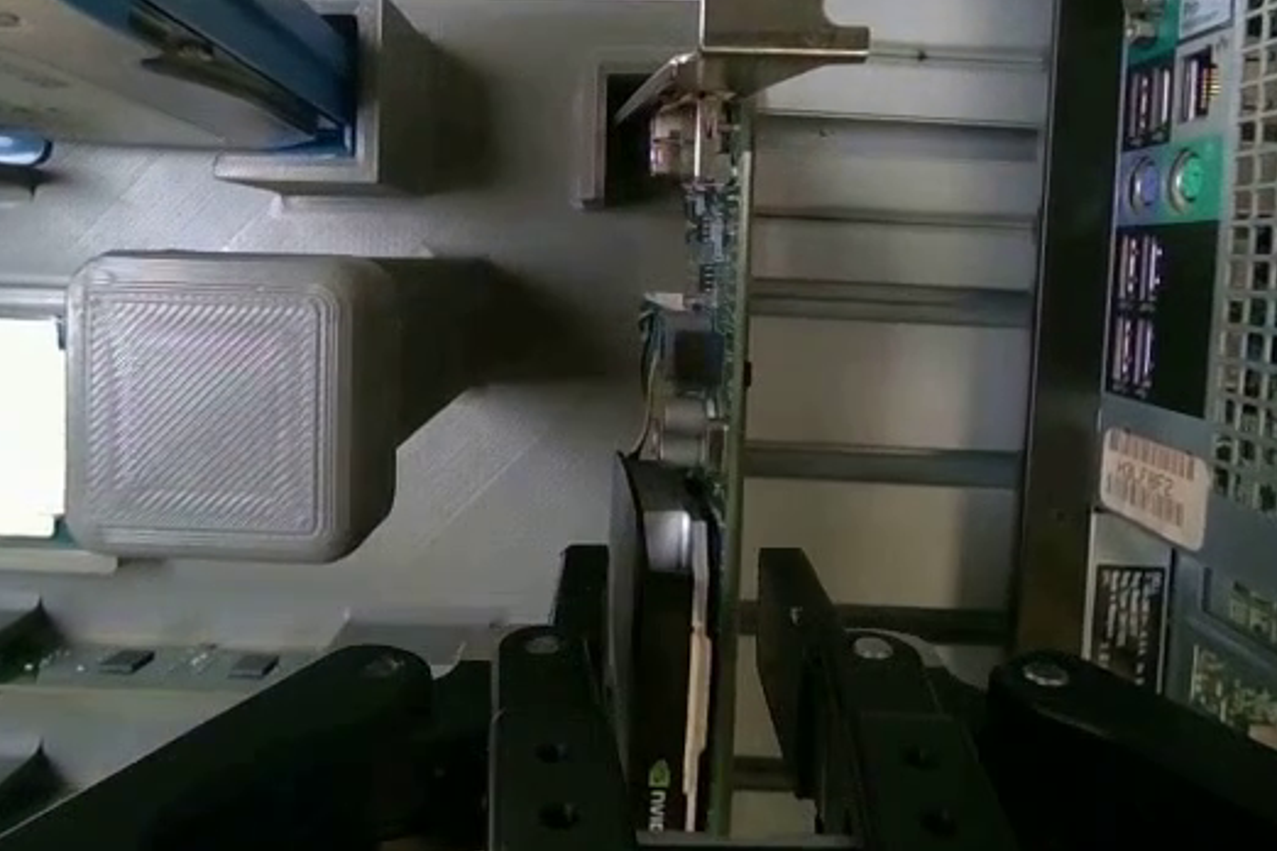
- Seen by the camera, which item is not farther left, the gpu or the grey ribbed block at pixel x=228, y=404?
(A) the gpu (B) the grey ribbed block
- (A)
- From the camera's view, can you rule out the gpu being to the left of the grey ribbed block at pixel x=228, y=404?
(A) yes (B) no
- (A)
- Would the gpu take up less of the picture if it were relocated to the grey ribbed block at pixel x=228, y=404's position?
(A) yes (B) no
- (B)
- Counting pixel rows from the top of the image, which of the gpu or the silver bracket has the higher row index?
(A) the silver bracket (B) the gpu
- (B)
